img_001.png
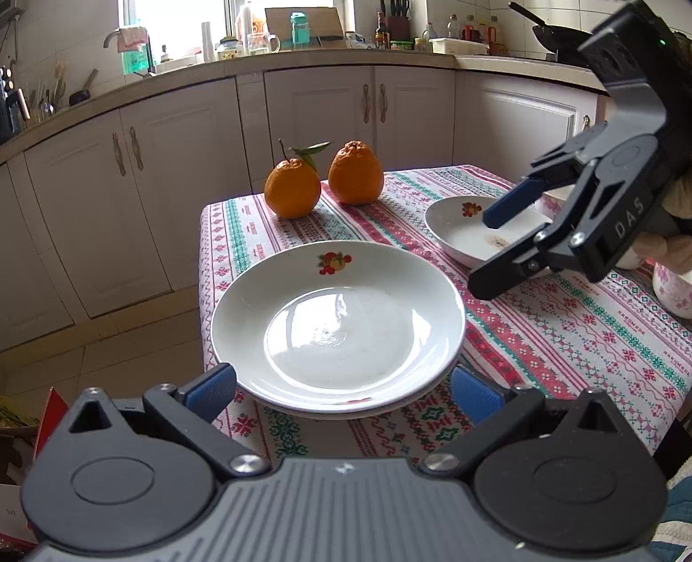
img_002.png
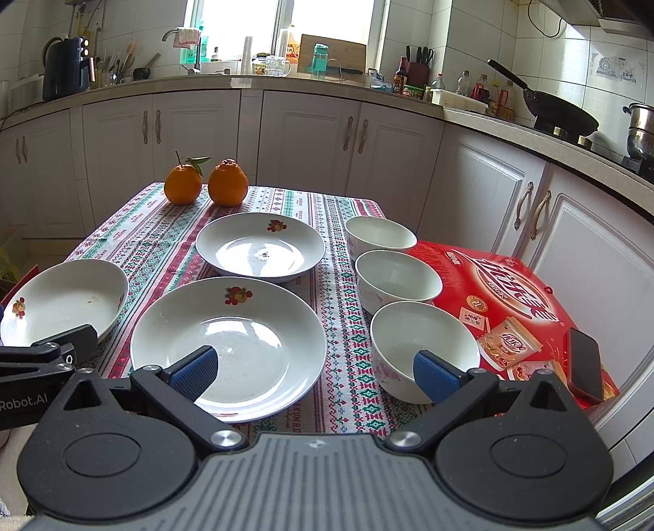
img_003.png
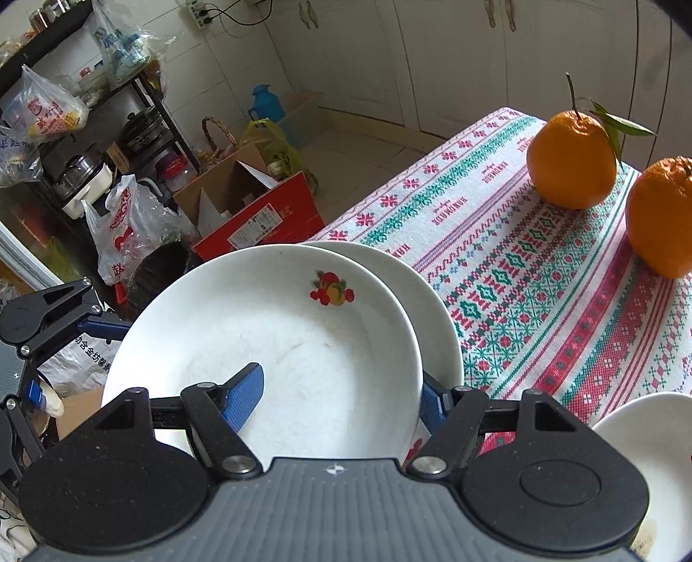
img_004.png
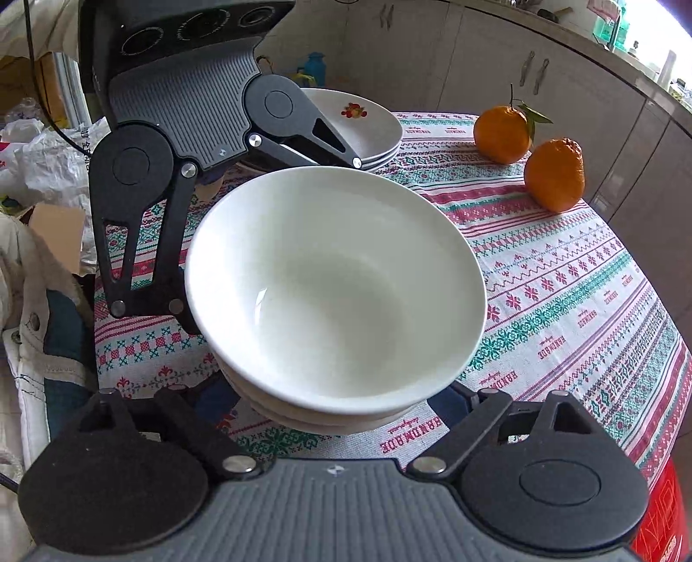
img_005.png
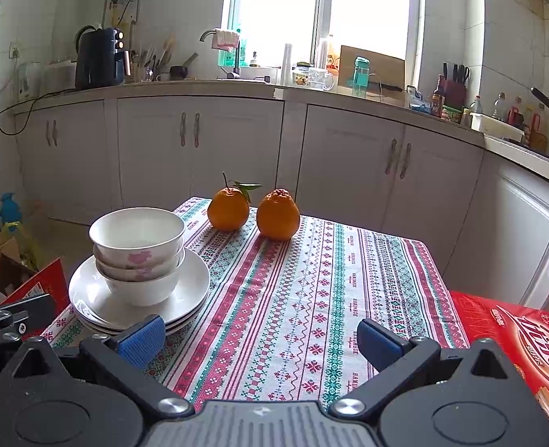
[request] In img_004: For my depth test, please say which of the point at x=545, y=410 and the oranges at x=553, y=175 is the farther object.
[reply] The oranges at x=553, y=175
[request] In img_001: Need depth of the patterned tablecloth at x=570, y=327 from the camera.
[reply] Roughly 9.9 inches
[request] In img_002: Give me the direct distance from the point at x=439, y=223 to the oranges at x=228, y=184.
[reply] Roughly 37.0 inches
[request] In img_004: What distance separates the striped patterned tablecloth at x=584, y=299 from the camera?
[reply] Roughly 9.8 inches
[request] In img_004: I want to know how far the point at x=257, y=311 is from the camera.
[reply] Roughly 5.3 inches
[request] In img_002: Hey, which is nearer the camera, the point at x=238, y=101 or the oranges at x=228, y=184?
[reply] The oranges at x=228, y=184
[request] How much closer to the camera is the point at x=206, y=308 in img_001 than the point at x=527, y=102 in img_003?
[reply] 14.6 inches
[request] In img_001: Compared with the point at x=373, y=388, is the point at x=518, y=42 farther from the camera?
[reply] Yes
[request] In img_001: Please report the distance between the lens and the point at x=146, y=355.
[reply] Roughly 39.2 inches
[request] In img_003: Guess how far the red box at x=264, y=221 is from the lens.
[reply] Roughly 28.7 inches
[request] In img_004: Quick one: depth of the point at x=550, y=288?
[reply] Roughly 9.8 inches
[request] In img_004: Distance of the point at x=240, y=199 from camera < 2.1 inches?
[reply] No
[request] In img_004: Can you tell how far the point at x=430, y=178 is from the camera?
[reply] Roughly 12.5 inches
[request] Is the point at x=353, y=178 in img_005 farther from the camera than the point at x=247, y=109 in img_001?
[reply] Yes
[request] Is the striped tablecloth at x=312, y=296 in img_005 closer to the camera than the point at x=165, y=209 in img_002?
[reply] Yes
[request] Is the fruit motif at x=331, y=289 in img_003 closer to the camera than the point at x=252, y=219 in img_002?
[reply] Yes
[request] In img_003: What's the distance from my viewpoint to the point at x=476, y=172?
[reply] Roughly 10.1 inches
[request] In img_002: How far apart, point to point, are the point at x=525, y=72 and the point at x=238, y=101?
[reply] Roughly 57.0 inches
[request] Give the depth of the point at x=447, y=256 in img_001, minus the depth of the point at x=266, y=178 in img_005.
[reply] -33.6 inches
